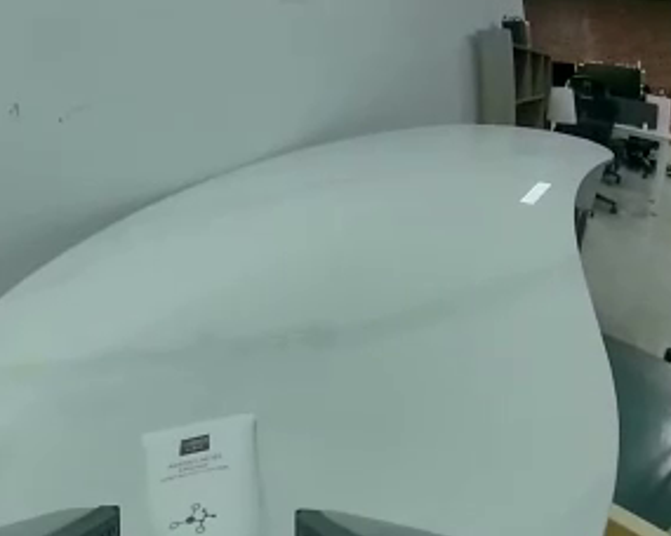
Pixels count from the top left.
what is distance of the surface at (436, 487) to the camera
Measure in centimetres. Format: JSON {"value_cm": 13.0}
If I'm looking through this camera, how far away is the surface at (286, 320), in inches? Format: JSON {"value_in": 9.1}
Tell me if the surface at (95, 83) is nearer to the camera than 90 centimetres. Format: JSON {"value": true}
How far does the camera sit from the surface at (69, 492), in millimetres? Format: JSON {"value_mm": 114}
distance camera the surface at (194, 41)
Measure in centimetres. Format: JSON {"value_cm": 56.4}
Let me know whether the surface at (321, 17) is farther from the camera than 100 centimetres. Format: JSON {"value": false}
